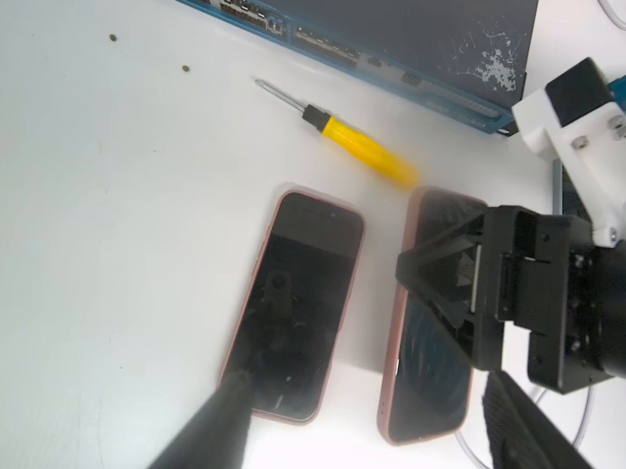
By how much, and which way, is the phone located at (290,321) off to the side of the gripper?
55 millimetres to the left
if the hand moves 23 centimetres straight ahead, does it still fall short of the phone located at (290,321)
no
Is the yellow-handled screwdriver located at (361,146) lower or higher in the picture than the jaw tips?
higher
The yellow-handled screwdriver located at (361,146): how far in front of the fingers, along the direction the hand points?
220 millimetres
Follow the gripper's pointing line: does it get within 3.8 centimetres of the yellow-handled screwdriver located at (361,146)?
yes
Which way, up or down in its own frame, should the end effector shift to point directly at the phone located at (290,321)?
down
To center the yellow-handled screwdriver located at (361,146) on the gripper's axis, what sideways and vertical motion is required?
3 millimetres to the left, 22 millimetres down
